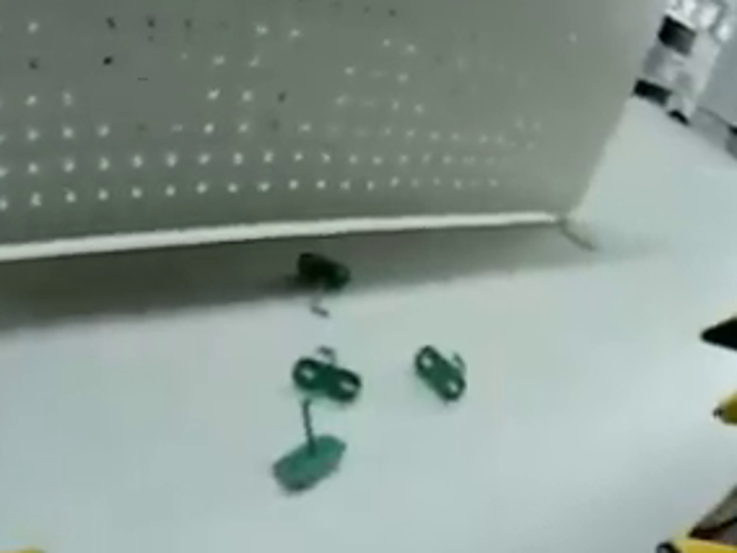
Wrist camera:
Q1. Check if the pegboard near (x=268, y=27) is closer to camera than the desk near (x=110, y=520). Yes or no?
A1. no

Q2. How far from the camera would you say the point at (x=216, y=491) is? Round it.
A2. 27 cm

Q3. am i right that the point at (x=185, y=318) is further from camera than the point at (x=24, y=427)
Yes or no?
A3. yes

